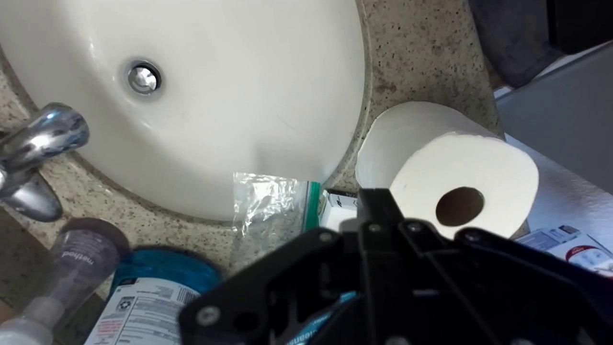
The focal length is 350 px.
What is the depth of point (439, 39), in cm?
35.6
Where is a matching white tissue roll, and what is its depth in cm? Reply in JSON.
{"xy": [460, 178], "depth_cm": 29.4}
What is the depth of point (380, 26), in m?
0.347
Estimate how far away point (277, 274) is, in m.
0.100
